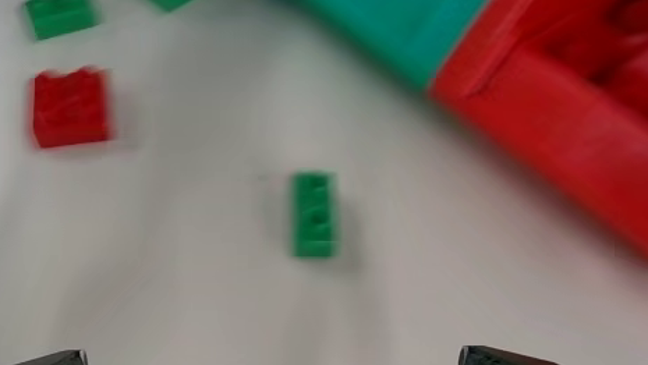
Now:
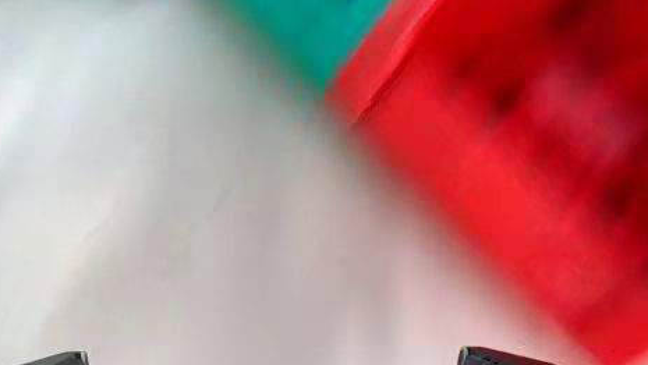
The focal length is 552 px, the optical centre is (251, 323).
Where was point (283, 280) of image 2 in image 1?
[413, 241]
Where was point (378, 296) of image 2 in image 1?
[502, 245]
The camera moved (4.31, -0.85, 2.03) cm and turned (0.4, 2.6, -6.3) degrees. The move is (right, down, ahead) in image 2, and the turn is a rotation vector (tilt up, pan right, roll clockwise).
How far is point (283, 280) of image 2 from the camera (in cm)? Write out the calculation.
Same point in image 1: (413, 241)
Lens distortion: small
Corrected for the turn = (413, 241) rotated by (-0.4, -2.6, 6.3) degrees = (394, 263)
Shift in x = 394 - 283 = 111 px
Pixels from centre = 394 - 251 = 143 px
Depth = (focal length · move right - pixels from centre · move ahead) / shift = (552 · 4.31 - 143 · 2.03) / 111 = (2379.12 - 290.29) / 111 = 2088.83 / 111 = 18.8 cm
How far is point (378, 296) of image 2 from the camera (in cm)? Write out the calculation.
Same point in image 1: (502, 245)
Lens distortion: small
Corrected for the turn = (502, 245) rotated by (-0.4, -2.6, 6.3) degrees = (479, 276)
Shift in x = 479 - 378 = 101 px
Pixels from centre = 479 - 251 = 228 px
Depth = (focal length · move right - pixels from centre · move ahead) / shift = (552 · 4.31 - 228 · 2.03) / 101 = (2379.12 - 462.84) / 101 = 1916.28 / 101 = 19.0 cm
